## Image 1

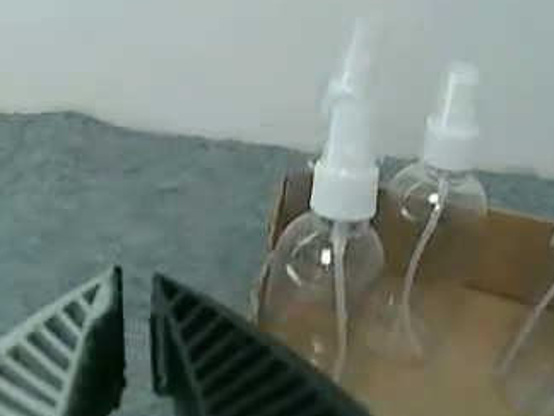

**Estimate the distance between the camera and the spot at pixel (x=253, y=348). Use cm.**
10.7

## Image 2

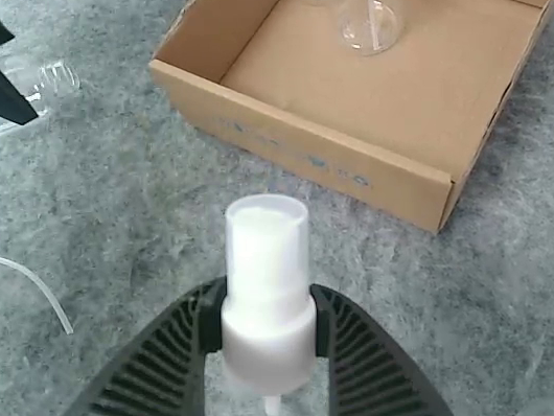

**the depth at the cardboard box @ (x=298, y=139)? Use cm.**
22.3

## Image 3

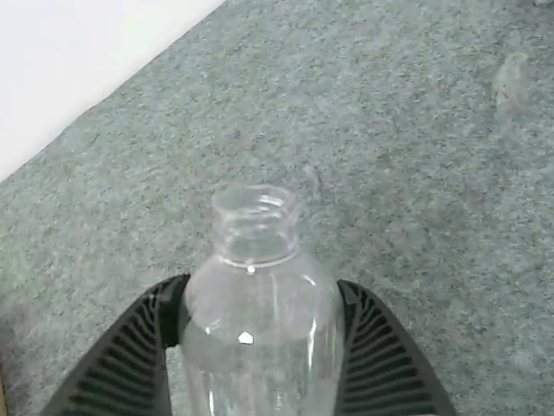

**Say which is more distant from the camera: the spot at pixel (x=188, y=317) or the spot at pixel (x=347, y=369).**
spot at pixel (x=188, y=317)

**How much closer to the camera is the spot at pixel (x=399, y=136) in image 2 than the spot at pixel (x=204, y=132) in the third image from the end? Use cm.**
29.7

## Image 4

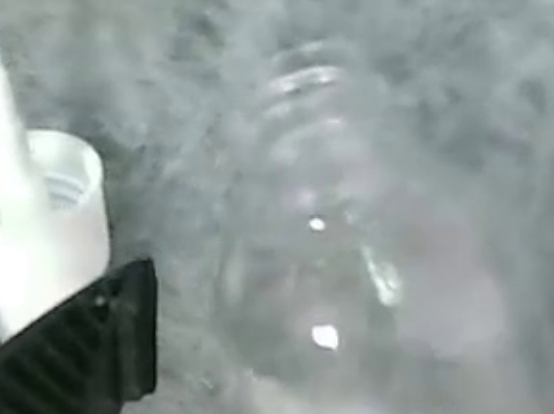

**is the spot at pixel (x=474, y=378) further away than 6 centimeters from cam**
yes

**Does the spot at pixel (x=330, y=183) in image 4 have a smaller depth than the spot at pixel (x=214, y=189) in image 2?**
yes

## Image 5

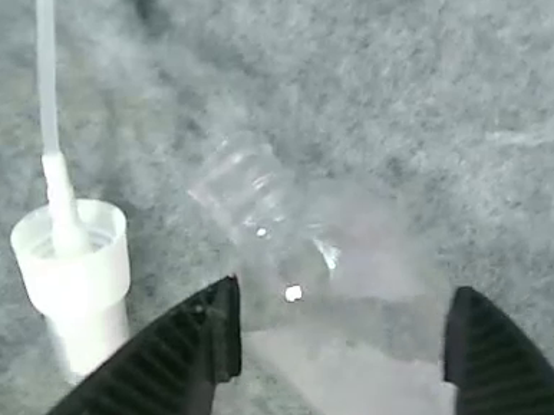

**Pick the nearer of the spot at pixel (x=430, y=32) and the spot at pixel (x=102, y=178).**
spot at pixel (x=430, y=32)

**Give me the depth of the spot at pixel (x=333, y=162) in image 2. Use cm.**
22.3

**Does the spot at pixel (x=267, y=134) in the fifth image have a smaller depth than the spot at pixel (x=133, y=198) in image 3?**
yes

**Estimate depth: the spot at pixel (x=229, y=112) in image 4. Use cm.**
12.8

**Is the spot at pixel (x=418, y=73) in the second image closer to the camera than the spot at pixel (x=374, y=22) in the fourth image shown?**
no

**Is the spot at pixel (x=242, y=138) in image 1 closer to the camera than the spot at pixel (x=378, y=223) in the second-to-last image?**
no

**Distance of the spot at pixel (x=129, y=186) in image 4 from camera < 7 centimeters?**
no

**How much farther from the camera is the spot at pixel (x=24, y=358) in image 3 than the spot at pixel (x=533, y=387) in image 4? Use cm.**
17.3

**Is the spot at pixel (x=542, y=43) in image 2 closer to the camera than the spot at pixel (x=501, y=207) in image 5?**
no

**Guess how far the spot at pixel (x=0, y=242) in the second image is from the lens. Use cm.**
29.0

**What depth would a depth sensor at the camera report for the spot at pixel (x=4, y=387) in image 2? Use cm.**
24.8

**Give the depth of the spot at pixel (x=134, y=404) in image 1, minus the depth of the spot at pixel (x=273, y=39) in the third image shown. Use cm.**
-9.2

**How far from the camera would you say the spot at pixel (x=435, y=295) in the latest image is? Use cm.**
16.1

